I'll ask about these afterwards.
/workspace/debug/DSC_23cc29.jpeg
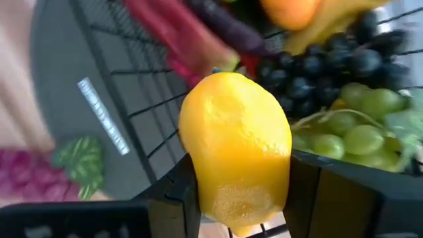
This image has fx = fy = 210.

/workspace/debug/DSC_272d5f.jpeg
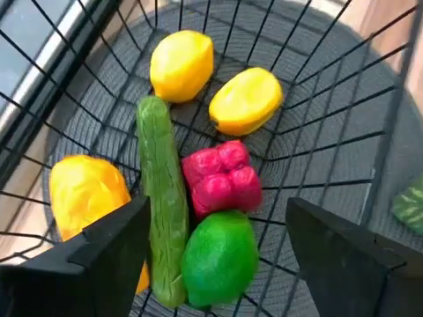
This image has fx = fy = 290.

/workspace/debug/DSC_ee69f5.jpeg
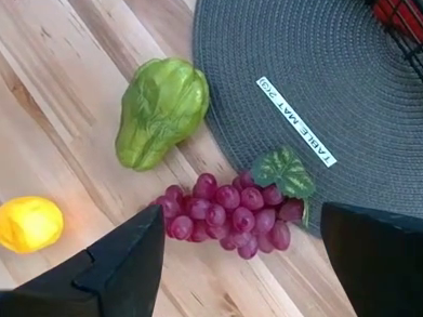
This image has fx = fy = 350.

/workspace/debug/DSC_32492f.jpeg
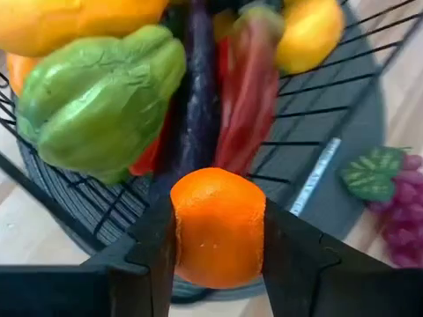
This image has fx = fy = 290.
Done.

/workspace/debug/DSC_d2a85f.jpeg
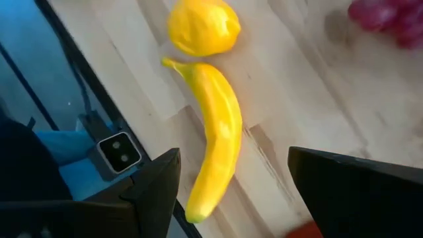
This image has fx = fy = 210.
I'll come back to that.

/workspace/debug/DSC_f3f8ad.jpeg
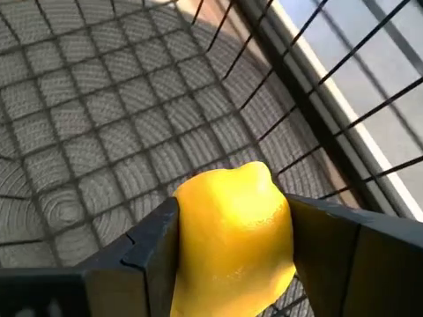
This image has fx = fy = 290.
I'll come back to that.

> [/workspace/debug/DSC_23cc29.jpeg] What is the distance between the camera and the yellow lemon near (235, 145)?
about 7.9 centimetres
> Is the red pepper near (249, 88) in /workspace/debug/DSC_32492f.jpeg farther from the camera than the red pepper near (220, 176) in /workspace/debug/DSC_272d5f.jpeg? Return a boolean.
false
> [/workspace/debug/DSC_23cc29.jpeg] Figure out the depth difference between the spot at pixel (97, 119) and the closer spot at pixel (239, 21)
about 7.8 centimetres
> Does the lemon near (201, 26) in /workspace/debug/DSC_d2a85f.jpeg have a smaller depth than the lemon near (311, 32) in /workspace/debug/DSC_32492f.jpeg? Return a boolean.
true
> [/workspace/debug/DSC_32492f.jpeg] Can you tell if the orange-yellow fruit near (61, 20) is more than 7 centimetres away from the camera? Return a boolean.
true
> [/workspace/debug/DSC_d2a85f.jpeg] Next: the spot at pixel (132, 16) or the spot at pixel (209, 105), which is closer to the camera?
the spot at pixel (209, 105)
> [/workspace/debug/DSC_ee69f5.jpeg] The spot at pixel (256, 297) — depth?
about 31.6 centimetres
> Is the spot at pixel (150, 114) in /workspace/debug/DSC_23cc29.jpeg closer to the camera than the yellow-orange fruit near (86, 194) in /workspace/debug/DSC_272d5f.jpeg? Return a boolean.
false
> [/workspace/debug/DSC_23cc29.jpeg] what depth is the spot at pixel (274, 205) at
about 8.6 centimetres
